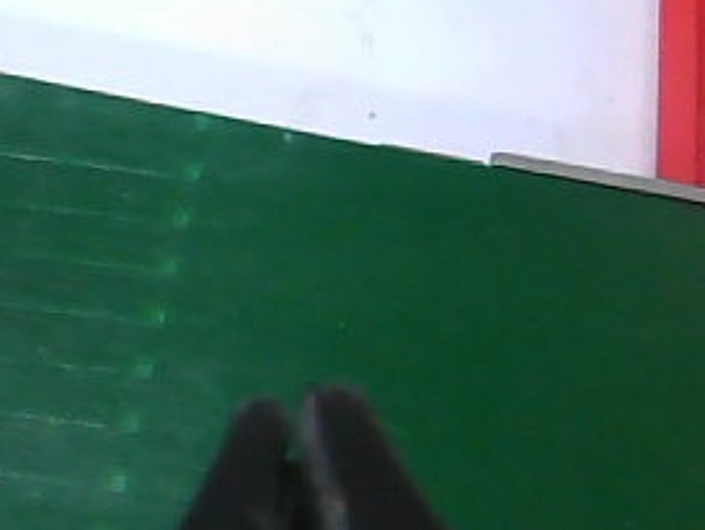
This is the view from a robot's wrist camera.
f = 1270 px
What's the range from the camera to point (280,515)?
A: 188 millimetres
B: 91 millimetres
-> B: 91 millimetres
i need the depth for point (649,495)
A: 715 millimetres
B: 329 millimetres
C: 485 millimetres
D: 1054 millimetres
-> B: 329 millimetres
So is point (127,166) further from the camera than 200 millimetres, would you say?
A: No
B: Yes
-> B: Yes
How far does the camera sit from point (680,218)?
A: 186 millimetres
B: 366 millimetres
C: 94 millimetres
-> B: 366 millimetres
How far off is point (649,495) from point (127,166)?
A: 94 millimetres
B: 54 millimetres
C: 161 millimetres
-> C: 161 millimetres
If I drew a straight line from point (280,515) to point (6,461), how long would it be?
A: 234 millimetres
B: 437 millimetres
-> A: 234 millimetres
